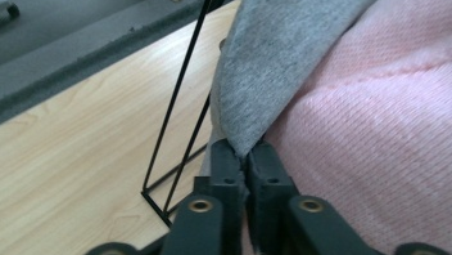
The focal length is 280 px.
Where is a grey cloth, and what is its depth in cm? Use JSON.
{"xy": [290, 23], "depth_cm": 9.6}
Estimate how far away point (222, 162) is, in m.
0.09
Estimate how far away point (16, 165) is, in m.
0.27
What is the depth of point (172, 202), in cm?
25.1
